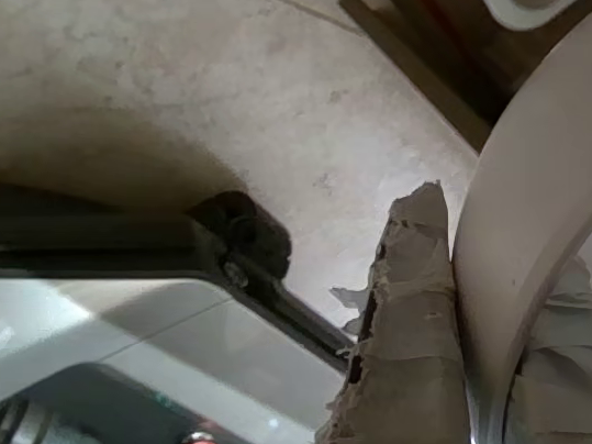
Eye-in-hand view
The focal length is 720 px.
When point (221, 173) and point (43, 376) are compared by camera distance, the farther is point (221, 173).
Along the camera's viewing axis, point (323, 57) is sixty-five centimetres out.
In this image, the depth of point (55, 386) is roughly forty-six centimetres.
From the look of it, point (46, 37) is fifty-nine centimetres from the camera.
The depth of point (480, 40) is fifty-four centimetres.
From where the picture was taken, point (263, 220) is about sixty-three centimetres away.
